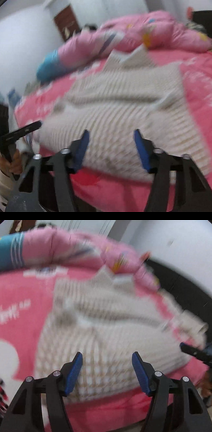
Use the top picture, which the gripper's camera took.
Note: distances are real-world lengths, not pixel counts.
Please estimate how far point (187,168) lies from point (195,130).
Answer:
About 5.5 in.
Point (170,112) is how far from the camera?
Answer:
It's about 7.1 in away.
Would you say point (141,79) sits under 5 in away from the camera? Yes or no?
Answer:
No
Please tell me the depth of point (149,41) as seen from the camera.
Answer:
21.2 in from the camera.
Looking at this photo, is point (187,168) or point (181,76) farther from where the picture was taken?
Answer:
Point (181,76), by depth.
